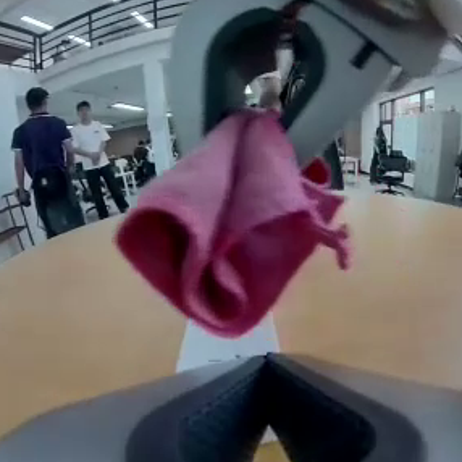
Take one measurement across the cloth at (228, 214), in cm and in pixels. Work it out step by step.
True size: about 6.6 cm
Opposite edges: (181, 160), (287, 283)
Size in the image = sqrt((287 - 181)^2 + (283 - 160)^2) = 162 px
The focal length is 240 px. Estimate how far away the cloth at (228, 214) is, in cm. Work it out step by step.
Distance = focal length * true size / size in the image = 240 * 6.6 / 162 = 9.8 cm
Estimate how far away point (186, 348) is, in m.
0.194
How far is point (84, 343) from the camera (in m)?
0.191
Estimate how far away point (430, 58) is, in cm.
9.7
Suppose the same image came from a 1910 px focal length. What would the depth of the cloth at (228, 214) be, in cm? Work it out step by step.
Distance = focal length * true size / size in the image = 1910 * 6.6 / 162 = 77.8 cm
